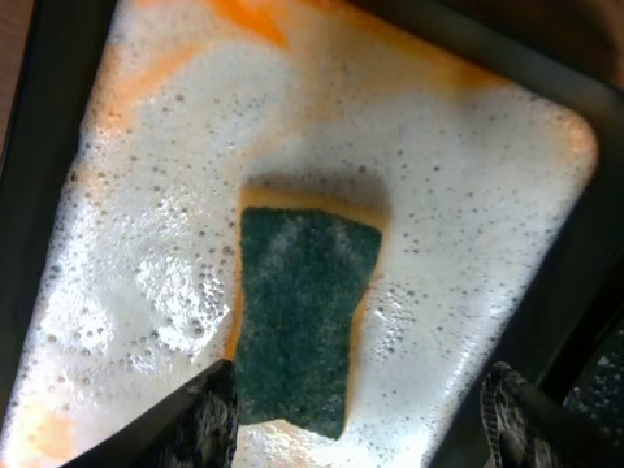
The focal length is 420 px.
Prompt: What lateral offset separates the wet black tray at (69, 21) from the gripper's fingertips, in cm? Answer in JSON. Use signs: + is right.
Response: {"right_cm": -9.9}

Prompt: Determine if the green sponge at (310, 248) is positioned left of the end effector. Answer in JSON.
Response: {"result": true}

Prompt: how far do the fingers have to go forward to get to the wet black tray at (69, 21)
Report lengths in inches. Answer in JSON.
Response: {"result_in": 3.5}

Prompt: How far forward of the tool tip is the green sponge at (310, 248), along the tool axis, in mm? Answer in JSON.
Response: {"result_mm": 69}

